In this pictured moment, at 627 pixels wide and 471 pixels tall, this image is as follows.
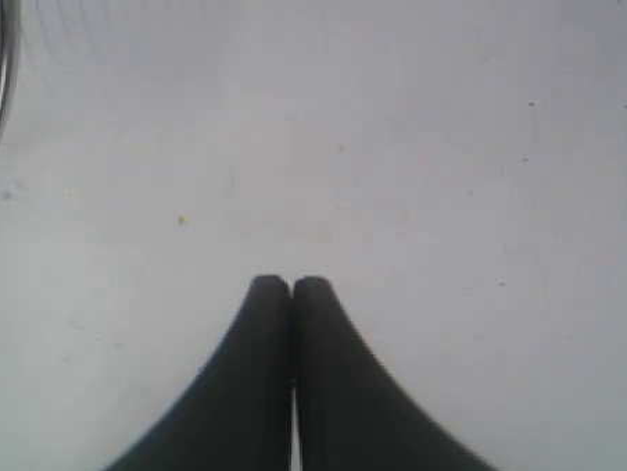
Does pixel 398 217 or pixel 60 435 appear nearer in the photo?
pixel 398 217

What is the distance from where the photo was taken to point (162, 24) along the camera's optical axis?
210mm

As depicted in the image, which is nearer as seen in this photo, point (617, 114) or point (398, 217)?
point (617, 114)

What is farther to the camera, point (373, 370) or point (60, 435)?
point (60, 435)

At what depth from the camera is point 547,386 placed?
249mm

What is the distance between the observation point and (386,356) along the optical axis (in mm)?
252

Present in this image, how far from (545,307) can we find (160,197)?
0.445ft

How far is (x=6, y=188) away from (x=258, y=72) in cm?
10.3

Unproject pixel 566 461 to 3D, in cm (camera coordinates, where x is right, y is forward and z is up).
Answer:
(9.1, 26.1, -8.0)

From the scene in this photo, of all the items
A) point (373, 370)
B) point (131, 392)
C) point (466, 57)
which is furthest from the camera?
point (131, 392)

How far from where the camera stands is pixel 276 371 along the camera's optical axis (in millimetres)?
89

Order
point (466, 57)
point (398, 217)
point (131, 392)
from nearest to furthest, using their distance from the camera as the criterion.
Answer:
point (466, 57)
point (398, 217)
point (131, 392)

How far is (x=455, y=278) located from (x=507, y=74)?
2.78 inches

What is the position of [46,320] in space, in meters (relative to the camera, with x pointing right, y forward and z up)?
(-0.103, 0.264, -0.032)

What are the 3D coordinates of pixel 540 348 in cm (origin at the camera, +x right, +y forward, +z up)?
(7.7, 24.3, -3.8)

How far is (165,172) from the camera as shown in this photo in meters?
0.232

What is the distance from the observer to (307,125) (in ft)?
0.718

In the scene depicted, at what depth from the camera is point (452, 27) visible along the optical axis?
201 millimetres

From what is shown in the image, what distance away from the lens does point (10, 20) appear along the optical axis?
15.1cm

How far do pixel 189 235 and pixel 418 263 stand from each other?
0.262 feet

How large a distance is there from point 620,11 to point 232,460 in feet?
0.585

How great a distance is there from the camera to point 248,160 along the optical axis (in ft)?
0.743

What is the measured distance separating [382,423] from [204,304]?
0.181 m
